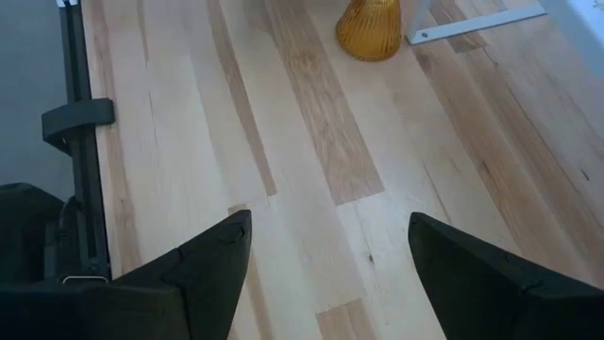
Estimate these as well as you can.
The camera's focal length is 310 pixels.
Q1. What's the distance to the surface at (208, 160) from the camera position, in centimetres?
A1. The surface at (208, 160) sits about 27.0 centimetres away.

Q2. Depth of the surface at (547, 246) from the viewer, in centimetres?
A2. It's 25.4 centimetres away.

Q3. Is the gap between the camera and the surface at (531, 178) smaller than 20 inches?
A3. Yep.

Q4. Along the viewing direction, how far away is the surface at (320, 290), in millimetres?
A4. I'd estimate 237 millimetres.

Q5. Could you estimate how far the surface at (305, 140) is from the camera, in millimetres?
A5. Looks like 280 millimetres.

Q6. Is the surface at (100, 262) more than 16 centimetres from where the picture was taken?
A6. Yep.

